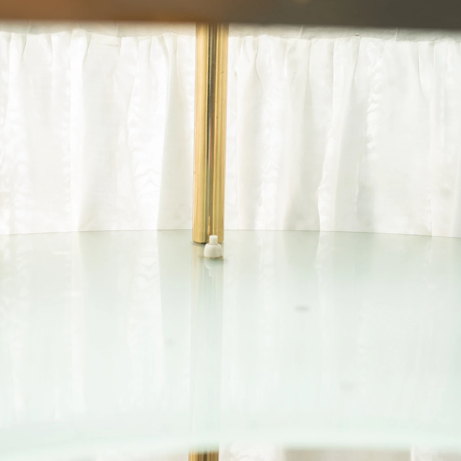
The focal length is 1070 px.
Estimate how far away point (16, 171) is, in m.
1.069
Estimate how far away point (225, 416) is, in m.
0.666
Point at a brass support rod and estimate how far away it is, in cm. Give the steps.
Location: (210, 131)
Endpoints: (205, 242), (211, 25)
Apparent size = √((211 - 205)² + (242 - 25)²) = 217 px
Real size ≈ 18.0 cm
Distance = focal length × real size / apparent size = 1070 × 18.0 / 217 = 88.8 cm
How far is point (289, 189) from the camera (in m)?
1.118
